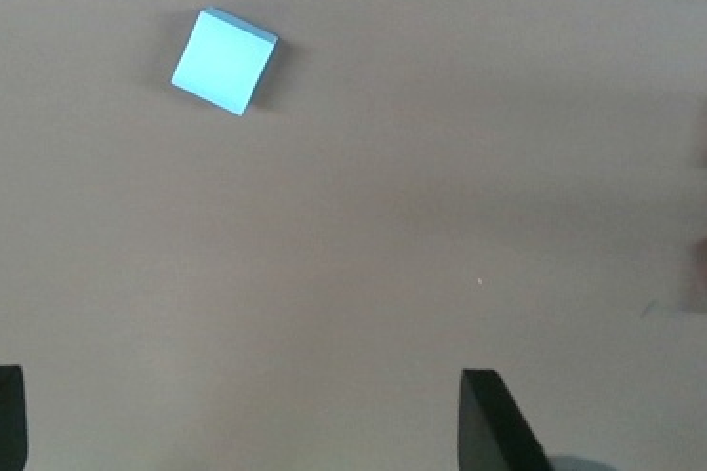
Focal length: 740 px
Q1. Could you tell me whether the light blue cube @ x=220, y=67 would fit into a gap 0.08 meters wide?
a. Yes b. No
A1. a

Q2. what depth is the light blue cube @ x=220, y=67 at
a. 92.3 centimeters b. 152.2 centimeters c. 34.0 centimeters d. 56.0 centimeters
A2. d

